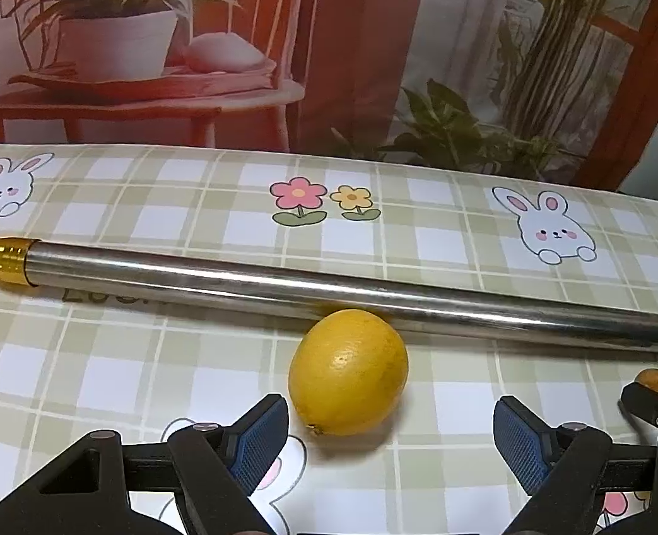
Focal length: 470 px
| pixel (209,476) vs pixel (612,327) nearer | Pixel (209,476) |
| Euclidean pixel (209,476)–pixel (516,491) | 19.7 centimeters |
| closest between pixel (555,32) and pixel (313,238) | Pixel (313,238) |
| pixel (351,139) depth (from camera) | 59.1 centimeters |
